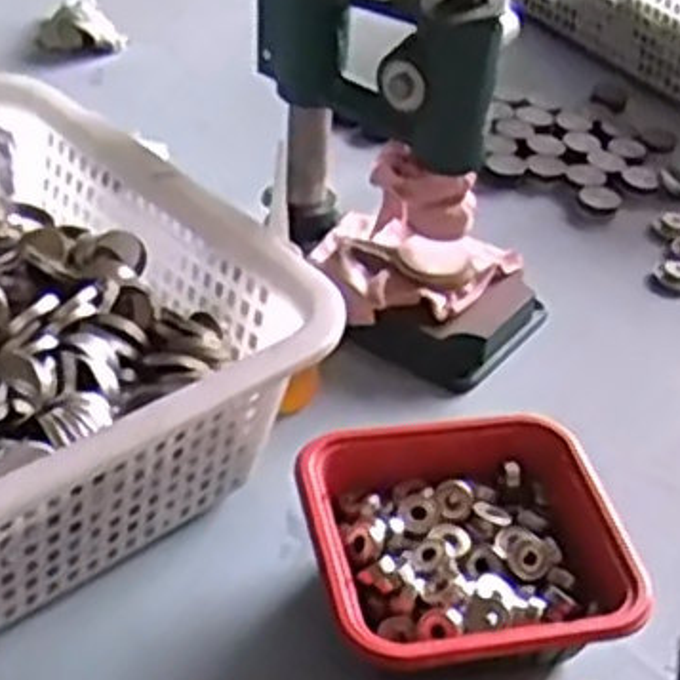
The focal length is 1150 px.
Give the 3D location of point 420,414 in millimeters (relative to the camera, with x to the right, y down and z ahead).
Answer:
(51, 48, 732)

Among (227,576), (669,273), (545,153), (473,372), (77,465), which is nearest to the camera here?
(77,465)

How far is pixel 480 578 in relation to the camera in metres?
0.553

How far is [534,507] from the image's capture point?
0.615 meters

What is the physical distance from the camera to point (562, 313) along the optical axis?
79.8 centimetres

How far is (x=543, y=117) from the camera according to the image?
1.033 metres

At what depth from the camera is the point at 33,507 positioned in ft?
1.654

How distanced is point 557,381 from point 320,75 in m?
0.242

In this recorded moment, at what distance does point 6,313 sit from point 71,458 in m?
0.123

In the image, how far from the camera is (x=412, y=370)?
0.744m

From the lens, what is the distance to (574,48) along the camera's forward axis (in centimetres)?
115.9

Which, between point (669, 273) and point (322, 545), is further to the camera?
point (669, 273)

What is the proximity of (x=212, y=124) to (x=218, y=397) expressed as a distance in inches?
18.79

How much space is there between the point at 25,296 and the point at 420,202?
0.250 meters

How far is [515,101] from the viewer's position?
1.049 metres

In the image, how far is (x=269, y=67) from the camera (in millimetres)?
766

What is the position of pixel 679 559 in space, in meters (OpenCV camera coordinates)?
(0.191, 0.123, 0.631)

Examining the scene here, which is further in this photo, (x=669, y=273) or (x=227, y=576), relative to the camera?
(x=669, y=273)

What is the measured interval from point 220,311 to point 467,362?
171mm

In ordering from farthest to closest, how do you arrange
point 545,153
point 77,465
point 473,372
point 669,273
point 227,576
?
point 545,153 → point 669,273 → point 473,372 → point 227,576 → point 77,465

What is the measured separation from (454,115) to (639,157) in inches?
13.32

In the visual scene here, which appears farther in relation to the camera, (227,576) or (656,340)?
(656,340)

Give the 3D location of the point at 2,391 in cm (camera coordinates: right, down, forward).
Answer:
(-15.1, 2.4, 52.9)
